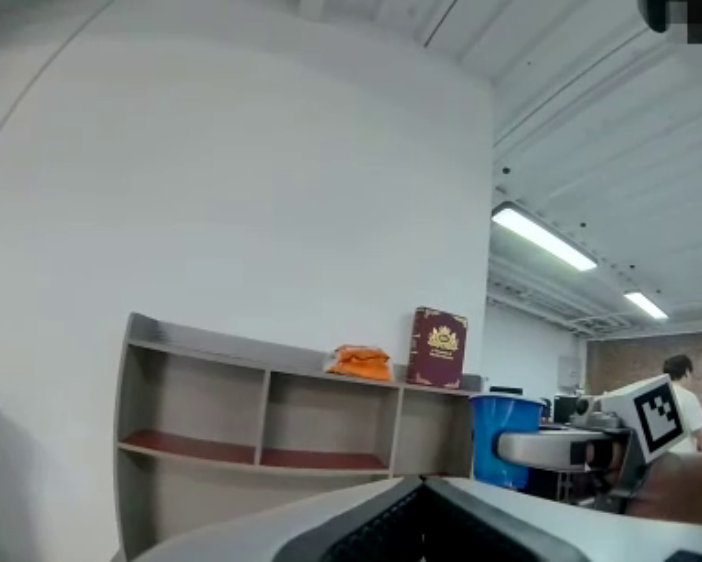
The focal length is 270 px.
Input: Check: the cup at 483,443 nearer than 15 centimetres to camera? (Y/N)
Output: N
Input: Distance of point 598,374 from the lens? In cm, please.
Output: Maybe 371.1 centimetres.
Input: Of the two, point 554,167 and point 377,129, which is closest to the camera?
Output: It's point 377,129.
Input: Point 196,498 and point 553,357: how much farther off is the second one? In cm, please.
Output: Estimated 357.0 centimetres.
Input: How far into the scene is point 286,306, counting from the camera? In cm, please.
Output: I'd say 74.2 centimetres.
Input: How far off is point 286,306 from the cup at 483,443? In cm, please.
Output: I get 62.5 centimetres.
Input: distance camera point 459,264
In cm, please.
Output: I'd estimate 92.5 centimetres.
